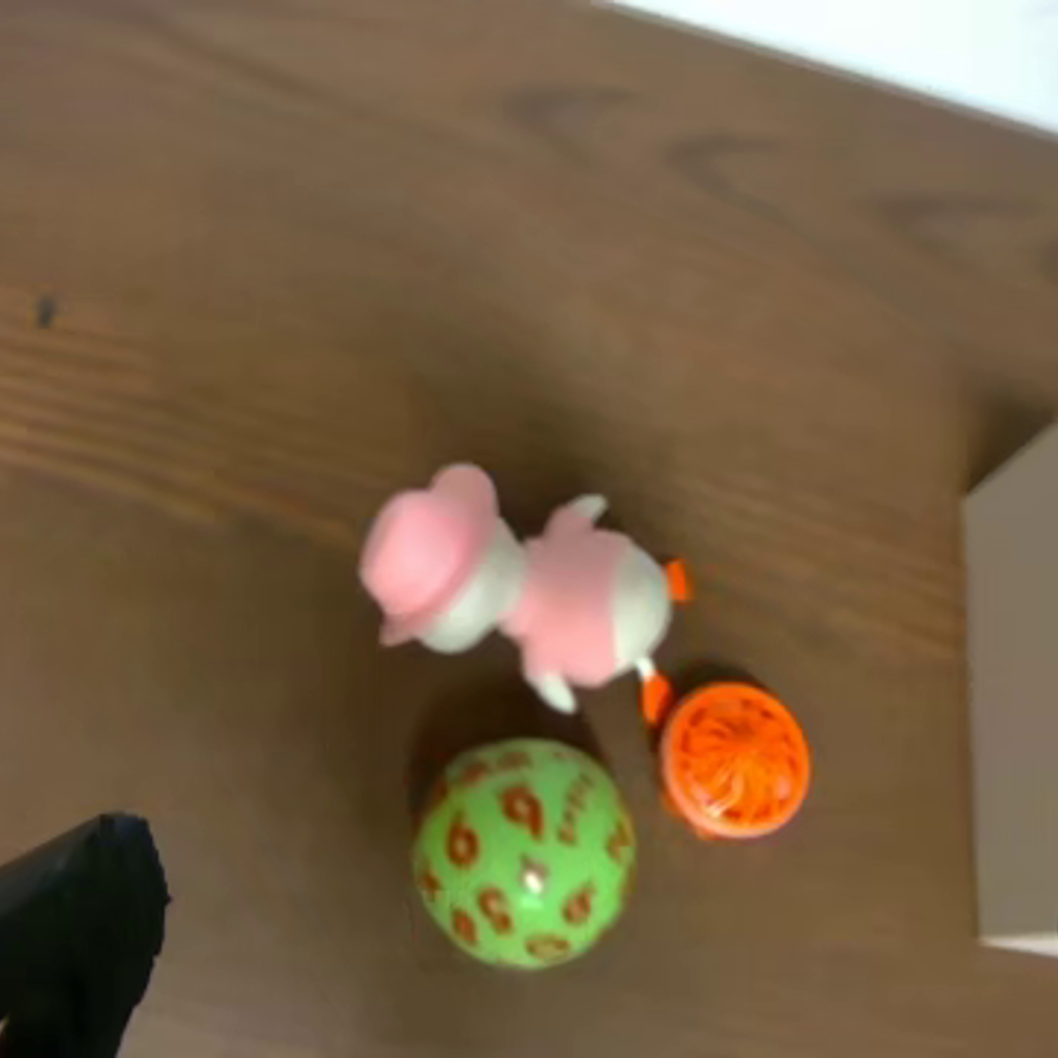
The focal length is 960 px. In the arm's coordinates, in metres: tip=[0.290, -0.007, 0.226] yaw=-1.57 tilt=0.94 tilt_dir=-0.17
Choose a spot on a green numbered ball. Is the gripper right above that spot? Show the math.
Green numbered ball: pixel (527, 836)
Spot straight below the gripper: (420, 962)
Gap right in the picture ≈ 0.022 m
Gap up in the picture ≈ 0.030 m
Picture right, in the arm's axes = (cos(yaw), sin(yaw)) = (cos(-1.57), sin(-1.57)) = (0.001, -1.000)
Picture up, in the arm's axes = (-sin(yaw), cos(yaw)) = (1.000, 0.001)
Move = gap right * picture right + gap up * picture up = 0.022 * (0.001, -1.000) + 0.030 * (1.000, 0.001) = (0.030, -0.022) m
New position = tip + move = (0.290, -0.007) + (0.030, -0.022) = (0.320, -0.029) m
Length of the move = sqrt(0.030^2 + (-0.022)^2) = 0.037 m
Lined up (within 0.02 m)? 0.037 >= 0.02, so no
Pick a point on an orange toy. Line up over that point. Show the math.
Orange toy: pixel (739, 759)
Spot straight below the gripper: (420, 962)
Gap right in the picture ≈ 0.101 m
Gap up in the picture ≈ 0.065 m
Picture right, in the arm's axes = (cos(yaw), sin(yaw)) = (cos(-1.57), sin(-1.57)) = (0.001, -1.000)
Picture up, in the arm's axes = (-sin(yaw), cos(yaw)) = (1.000, 0.001)
Move = gap right * picture right + gap up * picture up = 0.101 * (0.001, -1.000) + 0.065 * (1.000, 0.001) = (0.065, -0.101) m
New position = tip + move = (0.290, -0.007) + (0.065, -0.101) = (0.355, -0.108) m
Length of the move = sqrt(0.065^2 + (-0.101)^2) = 0.120 m
Lined up to begin with (within 0.02 m)? 0.120 >= 0.02, so no
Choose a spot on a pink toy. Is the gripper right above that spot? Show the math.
Pink toy: pixel (574, 592)
Spot straight below the gripper: (420, 962)
Gap right in the picture ≈ 0.039 m
Gap up in the picture ≈ 0.114 m
Picture right, in the arm's axes = (cos(yaw), sin(yaw)) = (cos(-1.57), sin(-1.57)) = (0.001, -1.000)
Picture up, in the arm's axes = (-sin(yaw), cos(yaw)) = (1.000, 0.001)
Move = gap right * picture right + gap up * picture up = 0.039 * (0.001, -1.000) + 0.114 * (1.000, 0.001) = (0.114, -0.039) m
New position = tip + move = (0.290, -0.007) + (0.114, -0.039) = (0.404, -0.046) m
Length of the move = sqrt(0.114^2 + (-0.039)^2) = 0.120 m
Lined up (within 0.02 m)? 0.120 >= 0.02, so no
